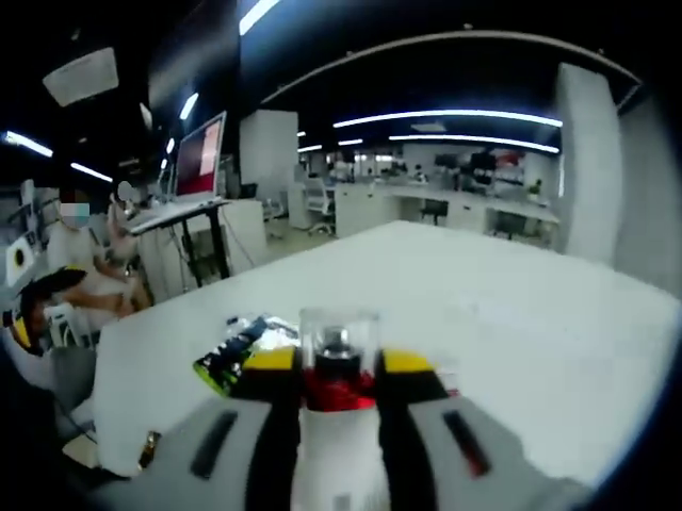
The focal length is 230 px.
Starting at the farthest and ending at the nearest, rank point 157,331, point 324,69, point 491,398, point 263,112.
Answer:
1. point 263,112
2. point 324,69
3. point 157,331
4. point 491,398

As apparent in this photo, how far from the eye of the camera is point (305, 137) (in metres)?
5.180

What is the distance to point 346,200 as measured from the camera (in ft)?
9.841

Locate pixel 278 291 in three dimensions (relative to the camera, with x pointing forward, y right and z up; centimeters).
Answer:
(44.0, -12.6, -8.0)

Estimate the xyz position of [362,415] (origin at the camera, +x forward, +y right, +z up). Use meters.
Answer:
(0.182, 0.023, -0.167)

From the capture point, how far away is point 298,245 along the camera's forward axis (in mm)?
3135

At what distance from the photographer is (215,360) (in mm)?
247

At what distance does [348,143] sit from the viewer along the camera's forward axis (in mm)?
5155

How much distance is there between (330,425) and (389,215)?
2804 mm

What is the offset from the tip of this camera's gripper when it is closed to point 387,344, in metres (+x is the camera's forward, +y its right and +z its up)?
(0.160, 0.054, -0.073)

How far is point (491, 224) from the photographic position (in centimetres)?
216.0

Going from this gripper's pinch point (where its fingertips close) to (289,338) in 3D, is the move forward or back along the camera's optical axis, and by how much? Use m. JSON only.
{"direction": "forward", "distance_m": 0.174}

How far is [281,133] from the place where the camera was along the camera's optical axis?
432.1 centimetres

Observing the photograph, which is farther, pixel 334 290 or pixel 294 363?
pixel 334 290

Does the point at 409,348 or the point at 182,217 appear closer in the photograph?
the point at 409,348

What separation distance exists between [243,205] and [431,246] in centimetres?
176.0

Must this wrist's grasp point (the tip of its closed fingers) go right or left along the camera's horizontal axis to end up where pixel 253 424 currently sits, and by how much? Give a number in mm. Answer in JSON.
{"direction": "left", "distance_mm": 37}

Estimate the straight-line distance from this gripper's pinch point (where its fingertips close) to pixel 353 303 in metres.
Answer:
0.265

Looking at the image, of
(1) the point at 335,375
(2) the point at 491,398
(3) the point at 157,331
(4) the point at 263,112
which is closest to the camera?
(1) the point at 335,375

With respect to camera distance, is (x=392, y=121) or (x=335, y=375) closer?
(x=335, y=375)

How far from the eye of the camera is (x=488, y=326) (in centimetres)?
29.1

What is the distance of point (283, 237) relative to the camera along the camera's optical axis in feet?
11.513

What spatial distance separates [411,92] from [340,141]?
7.667 ft

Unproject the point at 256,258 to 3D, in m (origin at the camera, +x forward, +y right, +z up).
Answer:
(2.123, -0.838, -0.061)

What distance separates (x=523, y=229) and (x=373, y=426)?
3228 mm

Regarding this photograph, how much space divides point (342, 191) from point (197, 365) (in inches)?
116.18

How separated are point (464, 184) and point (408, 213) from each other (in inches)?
94.32
